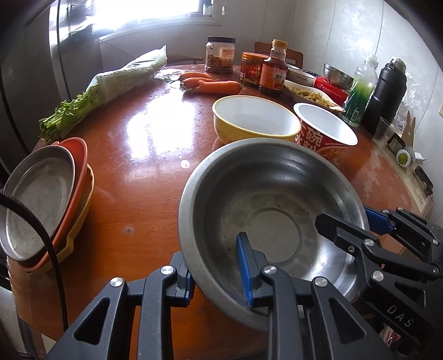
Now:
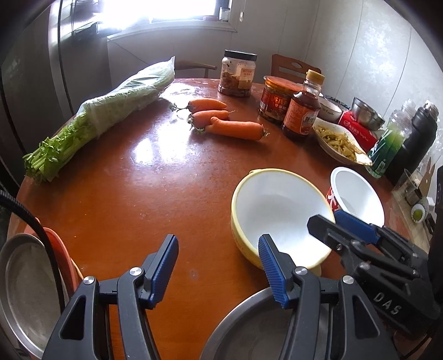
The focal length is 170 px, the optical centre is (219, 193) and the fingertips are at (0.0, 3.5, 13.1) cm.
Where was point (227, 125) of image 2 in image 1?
[211, 84]
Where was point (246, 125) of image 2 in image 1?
[226, 83]
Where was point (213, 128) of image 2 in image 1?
[200, 88]
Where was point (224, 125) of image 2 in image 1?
[208, 85]
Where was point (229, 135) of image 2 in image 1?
[213, 92]
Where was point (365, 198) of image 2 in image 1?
[337, 128]
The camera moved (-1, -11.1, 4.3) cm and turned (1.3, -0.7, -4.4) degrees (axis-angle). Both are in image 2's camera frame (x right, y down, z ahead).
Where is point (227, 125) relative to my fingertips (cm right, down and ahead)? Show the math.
Same point in image 1: (211, 84)
Lens distortion: too large to triangulate
Depth by eye ≈ 27.2 cm
Right of the camera ≈ 1.3 cm
Down from the camera ≈ -11.6 cm
From the fingertips = (right, down, depth) − fingertips = (1.3, -11.6, 27.2) − (0.0, 3.5, 13.1) = (1.3, -15.1, 14.1) cm
Is that point where the fingertips would close? no
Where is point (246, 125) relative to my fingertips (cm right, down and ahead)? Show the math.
Same point in image 1: (226, 83)
Lens distortion: too large to triangulate
Depth by eye ≈ 26.9 cm
Right of the camera ≈ 4.5 cm
Down from the camera ≈ -11.5 cm
From the fingertips = (right, down, depth) − fingertips = (4.5, -11.5, 26.9) − (0.0, 3.5, 13.1) = (4.5, -15.0, 13.8) cm
Is that point where the fingertips would close? no
